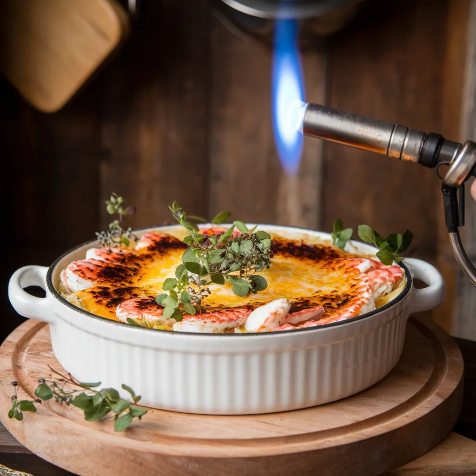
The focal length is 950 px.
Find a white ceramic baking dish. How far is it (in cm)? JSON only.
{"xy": [228, 355], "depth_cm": 57.7}
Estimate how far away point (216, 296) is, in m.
0.642
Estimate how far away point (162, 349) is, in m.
0.581
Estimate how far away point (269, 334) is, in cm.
57.1
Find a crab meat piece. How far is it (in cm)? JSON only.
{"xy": [213, 320], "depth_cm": 58.2}
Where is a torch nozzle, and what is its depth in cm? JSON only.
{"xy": [378, 136], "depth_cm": 62.9}
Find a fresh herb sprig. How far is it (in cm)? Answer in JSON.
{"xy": [81, 401], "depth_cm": 57.7}
